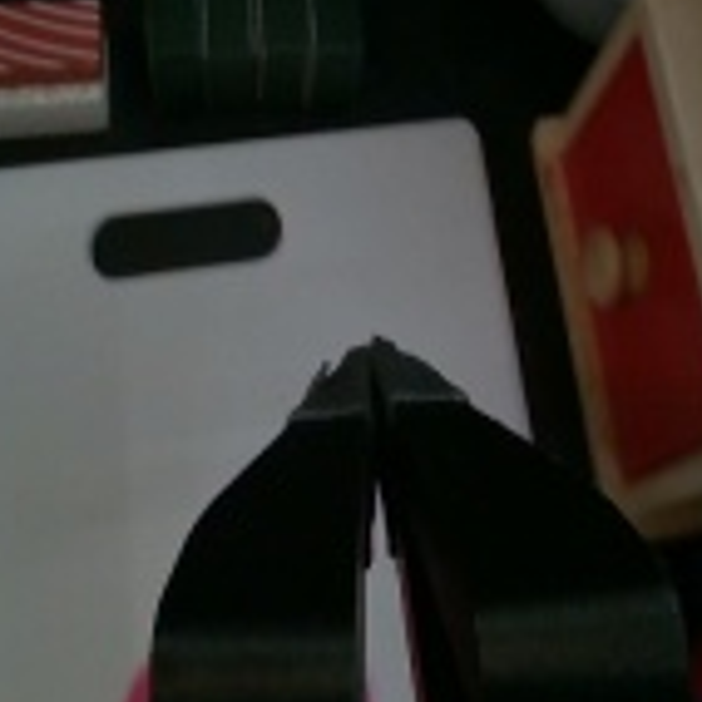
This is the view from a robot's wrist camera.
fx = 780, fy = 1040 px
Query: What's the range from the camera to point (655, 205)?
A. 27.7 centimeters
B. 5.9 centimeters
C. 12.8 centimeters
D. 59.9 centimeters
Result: A
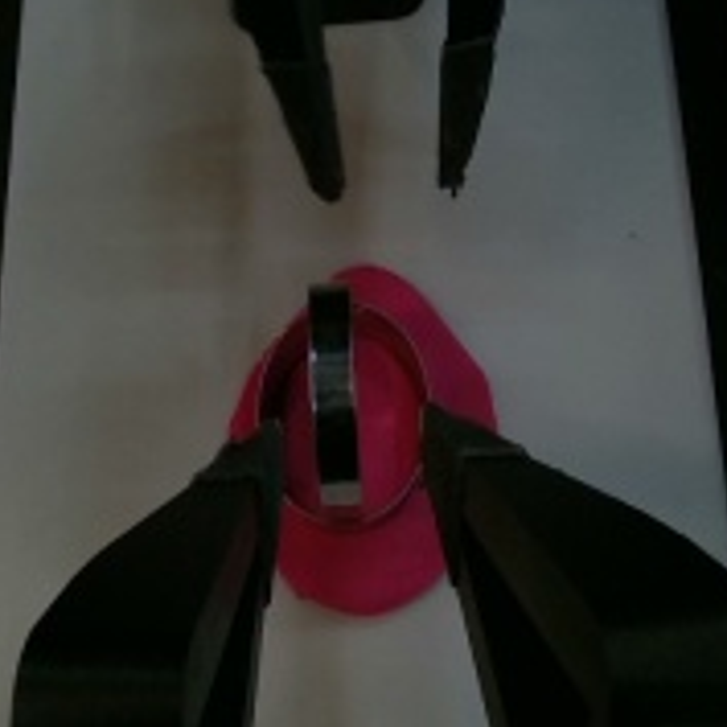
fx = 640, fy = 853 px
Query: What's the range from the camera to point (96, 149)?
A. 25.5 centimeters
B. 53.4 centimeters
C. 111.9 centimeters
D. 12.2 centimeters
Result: A
